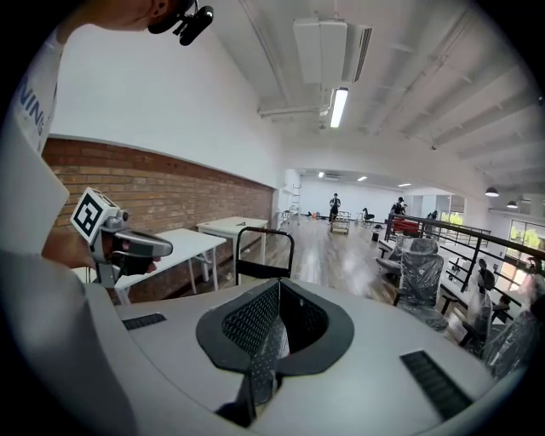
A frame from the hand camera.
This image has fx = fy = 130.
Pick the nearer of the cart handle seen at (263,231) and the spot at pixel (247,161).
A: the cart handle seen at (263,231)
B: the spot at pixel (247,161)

A

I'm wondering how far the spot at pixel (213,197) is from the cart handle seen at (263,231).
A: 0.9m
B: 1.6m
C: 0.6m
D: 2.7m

A

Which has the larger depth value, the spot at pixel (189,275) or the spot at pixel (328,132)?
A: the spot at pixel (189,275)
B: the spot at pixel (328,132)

B

